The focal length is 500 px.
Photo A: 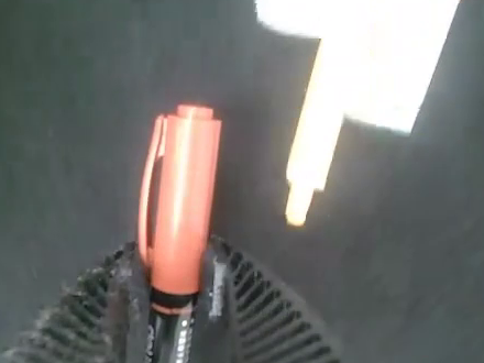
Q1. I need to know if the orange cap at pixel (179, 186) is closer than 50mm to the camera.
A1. No

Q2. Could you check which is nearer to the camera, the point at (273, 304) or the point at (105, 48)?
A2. It's the point at (273, 304).

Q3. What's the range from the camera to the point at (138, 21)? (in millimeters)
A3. It's 128mm away.

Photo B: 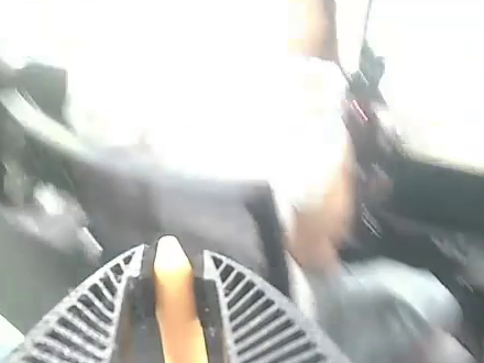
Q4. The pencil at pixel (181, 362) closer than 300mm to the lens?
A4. Yes

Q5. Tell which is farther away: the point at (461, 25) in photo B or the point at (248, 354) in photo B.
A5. The point at (461, 25) in photo B is deeper.

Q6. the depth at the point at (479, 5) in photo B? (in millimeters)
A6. About 1188mm.

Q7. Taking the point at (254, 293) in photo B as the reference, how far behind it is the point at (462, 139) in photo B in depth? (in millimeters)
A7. About 1171mm.

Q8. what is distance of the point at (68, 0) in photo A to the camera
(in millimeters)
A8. It's 124mm away.

